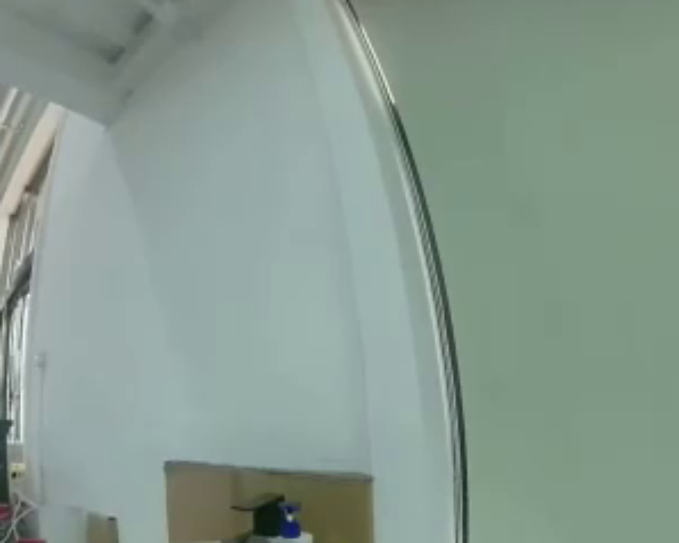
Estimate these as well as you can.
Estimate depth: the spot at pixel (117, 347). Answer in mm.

~1032 mm

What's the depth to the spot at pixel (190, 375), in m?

~0.811 m

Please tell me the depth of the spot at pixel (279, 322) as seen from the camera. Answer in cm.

~72.6 cm

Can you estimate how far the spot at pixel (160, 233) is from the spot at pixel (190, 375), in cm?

~51.4 cm

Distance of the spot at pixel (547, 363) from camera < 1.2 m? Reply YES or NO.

YES

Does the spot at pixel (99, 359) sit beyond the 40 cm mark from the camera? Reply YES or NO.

YES

